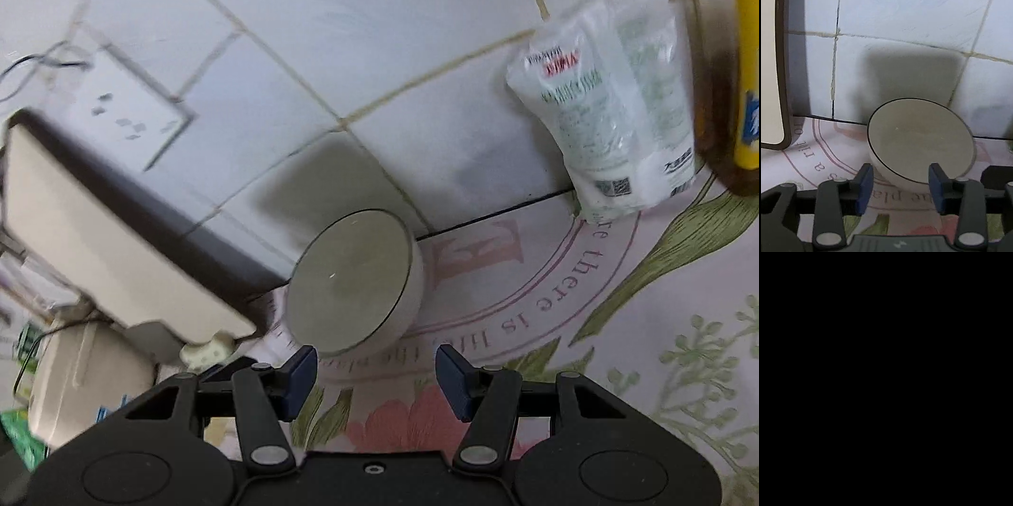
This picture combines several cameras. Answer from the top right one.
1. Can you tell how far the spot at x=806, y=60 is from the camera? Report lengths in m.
0.268 metres
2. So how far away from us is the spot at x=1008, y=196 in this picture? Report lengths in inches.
3.2 inches
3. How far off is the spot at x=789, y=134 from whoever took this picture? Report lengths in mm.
273 millimetres
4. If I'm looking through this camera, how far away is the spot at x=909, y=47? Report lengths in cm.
25.8 centimetres
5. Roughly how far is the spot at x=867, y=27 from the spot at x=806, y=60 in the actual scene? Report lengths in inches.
3.3 inches
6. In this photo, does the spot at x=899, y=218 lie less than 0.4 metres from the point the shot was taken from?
yep
